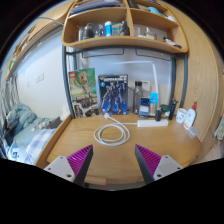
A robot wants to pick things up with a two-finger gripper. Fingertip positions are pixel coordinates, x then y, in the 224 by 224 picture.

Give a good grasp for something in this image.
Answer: [[152, 113], [164, 116]]

